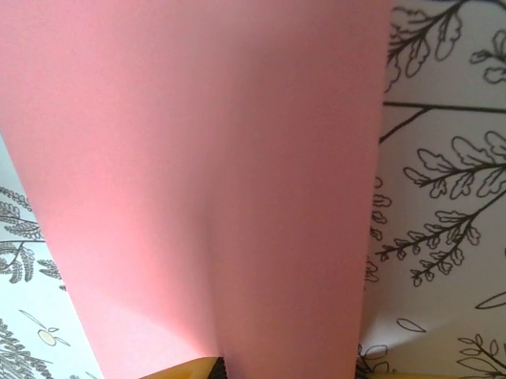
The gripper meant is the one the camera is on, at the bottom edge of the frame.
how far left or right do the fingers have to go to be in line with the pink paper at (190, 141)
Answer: Close to 2.1 cm left.
